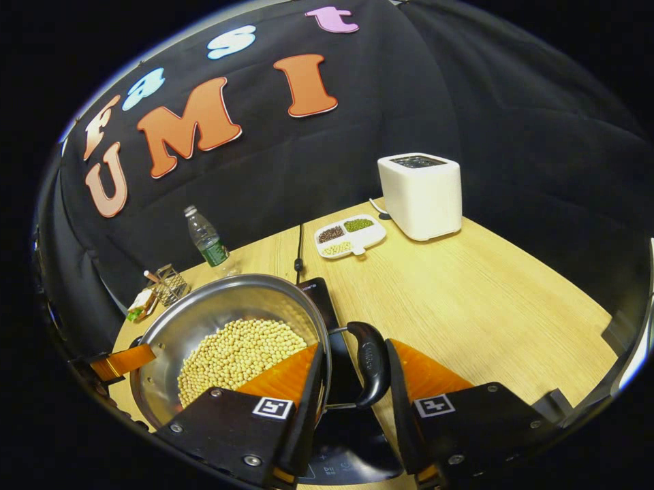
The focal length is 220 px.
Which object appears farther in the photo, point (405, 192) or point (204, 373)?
point (405, 192)

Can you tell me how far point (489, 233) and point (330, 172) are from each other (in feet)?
1.630

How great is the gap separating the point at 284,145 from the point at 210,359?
0.623 meters

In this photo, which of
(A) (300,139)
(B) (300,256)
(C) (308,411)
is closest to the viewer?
(C) (308,411)

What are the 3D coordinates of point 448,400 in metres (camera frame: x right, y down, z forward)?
(0.048, 0.075, 0.057)

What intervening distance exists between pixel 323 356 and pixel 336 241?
35.5 centimetres

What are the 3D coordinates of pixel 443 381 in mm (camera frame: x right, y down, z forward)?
(57, 80, 78)

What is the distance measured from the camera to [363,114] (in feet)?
1.846

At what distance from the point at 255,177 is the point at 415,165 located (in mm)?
477

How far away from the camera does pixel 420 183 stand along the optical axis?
299mm

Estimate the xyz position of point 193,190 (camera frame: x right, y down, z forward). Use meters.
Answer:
(-0.440, -0.200, 0.593)

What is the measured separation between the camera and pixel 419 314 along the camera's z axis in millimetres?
250

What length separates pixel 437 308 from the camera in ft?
0.809

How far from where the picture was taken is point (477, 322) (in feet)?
0.660

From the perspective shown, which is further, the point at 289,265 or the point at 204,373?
the point at 289,265

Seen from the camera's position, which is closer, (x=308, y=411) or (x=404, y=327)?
(x=308, y=411)

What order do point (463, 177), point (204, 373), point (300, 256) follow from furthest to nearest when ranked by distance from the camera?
point (463, 177) > point (300, 256) > point (204, 373)

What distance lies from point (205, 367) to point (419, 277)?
1.181 feet

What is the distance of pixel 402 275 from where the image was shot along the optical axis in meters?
0.325

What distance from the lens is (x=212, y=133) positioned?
0.508 metres

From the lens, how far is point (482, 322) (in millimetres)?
197

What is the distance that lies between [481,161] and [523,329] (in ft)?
2.279

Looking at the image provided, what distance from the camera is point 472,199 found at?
686 millimetres
